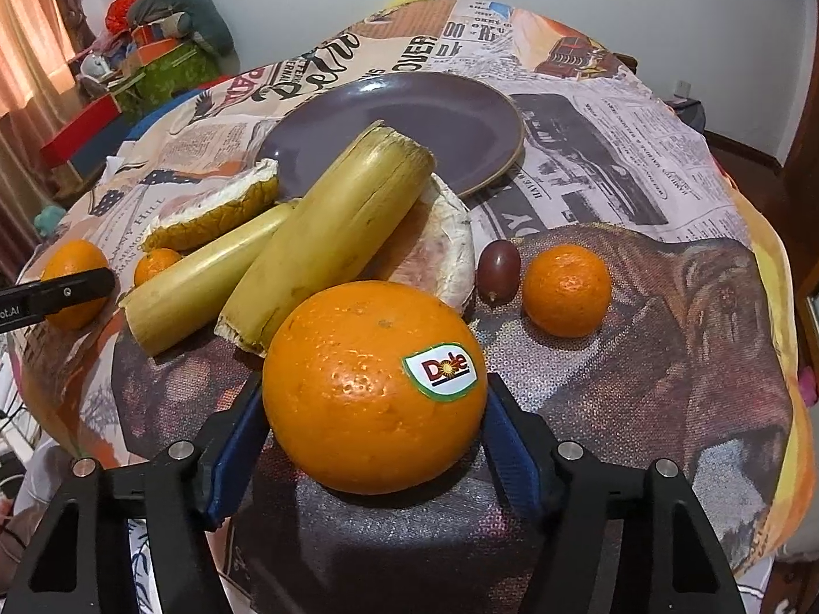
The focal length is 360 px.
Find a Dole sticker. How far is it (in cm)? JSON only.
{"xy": [445, 372], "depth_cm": 8.6}
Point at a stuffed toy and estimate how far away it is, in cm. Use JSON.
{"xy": [201, 12], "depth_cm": 110.0}
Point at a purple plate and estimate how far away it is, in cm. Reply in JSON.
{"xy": [460, 122], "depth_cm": 23.6}
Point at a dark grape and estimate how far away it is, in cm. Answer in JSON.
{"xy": [499, 267], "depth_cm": 14.4}
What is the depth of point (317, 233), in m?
0.13
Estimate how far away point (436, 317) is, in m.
0.10
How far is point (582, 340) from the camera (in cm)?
12.7
